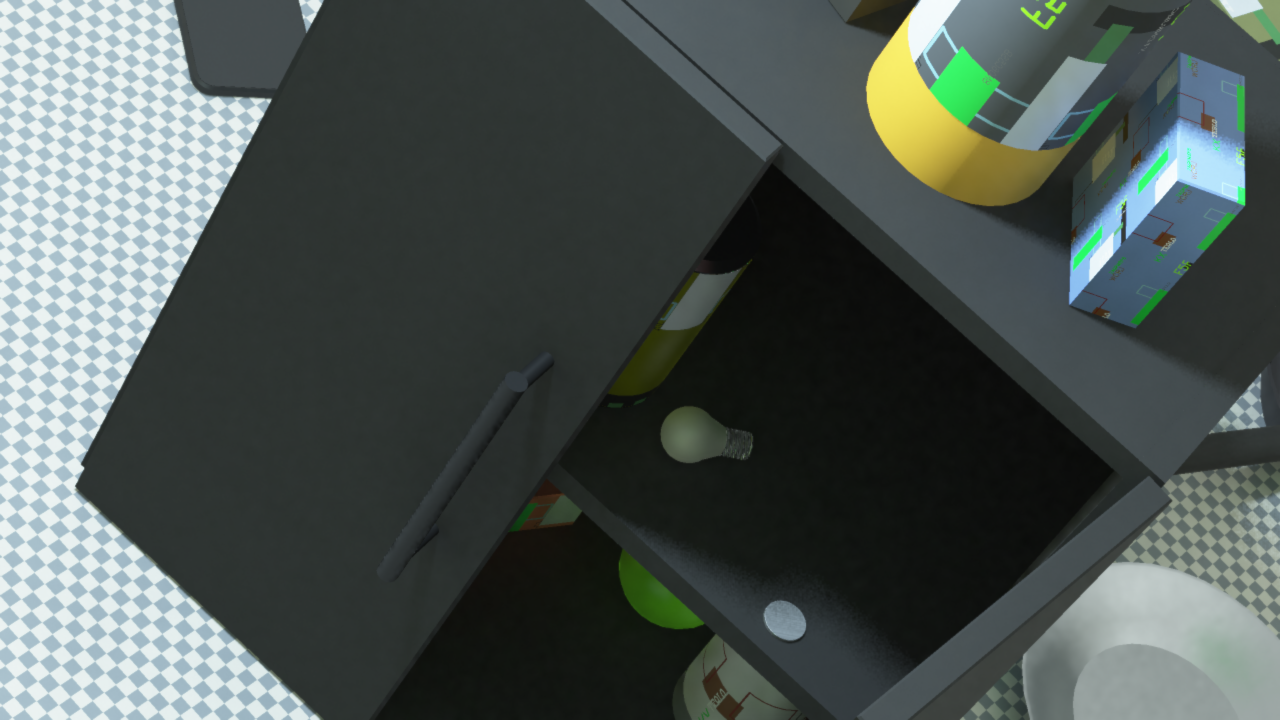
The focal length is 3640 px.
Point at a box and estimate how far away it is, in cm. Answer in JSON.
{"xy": [1158, 190], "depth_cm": 145.6}
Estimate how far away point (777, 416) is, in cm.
175.5
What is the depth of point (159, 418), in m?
1.821
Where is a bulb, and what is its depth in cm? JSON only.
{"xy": [702, 437], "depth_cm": 169.8}
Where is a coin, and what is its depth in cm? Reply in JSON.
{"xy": [784, 621], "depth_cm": 168.5}
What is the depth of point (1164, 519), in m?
2.192
